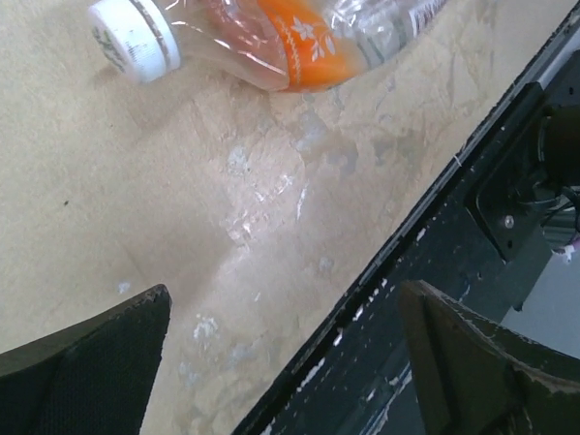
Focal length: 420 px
Looking through the camera, which side of the black rail seen at (439, 275) does the bottle seen at (284, 33) sit on, left or right? Format: JSON
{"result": "left"}
If the items were listed from top to bottom as they appear in the image, would the black rail seen at (439, 275) come before the bottle seen at (284, 33)? Format: JSON
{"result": "no"}
Measuring horizontal pixel position from the image's left edge, is the bottle seen at (284, 33) farther from that edge than the black rail seen at (439, 275)? Format: JSON
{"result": "no"}
